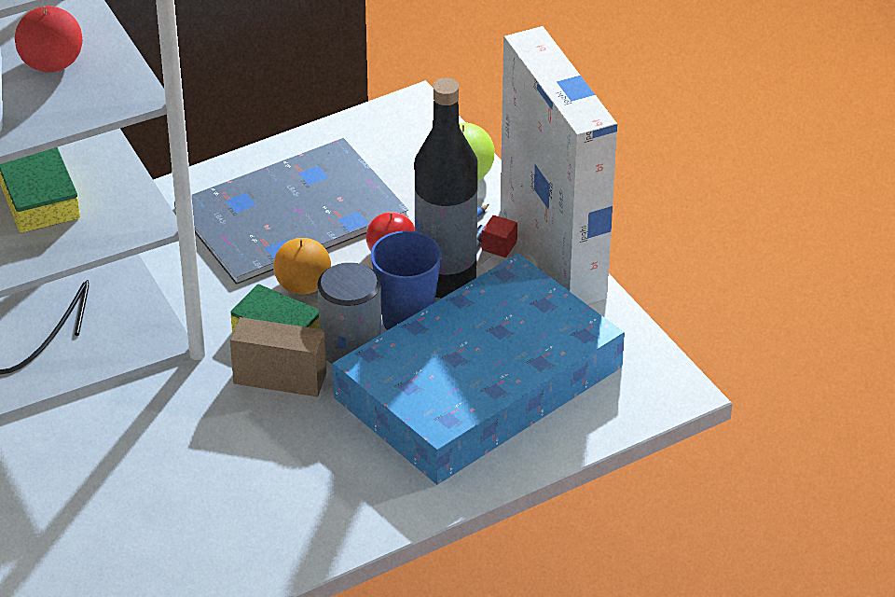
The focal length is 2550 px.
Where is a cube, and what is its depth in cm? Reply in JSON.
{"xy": [499, 236], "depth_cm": 317.2}
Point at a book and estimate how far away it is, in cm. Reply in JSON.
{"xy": [290, 207], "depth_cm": 324.4}
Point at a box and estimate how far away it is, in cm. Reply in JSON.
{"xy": [477, 367], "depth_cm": 296.7}
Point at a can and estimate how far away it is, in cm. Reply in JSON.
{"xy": [349, 308], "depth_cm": 297.8}
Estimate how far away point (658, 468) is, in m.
3.935
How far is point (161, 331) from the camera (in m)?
3.080
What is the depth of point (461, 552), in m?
3.808
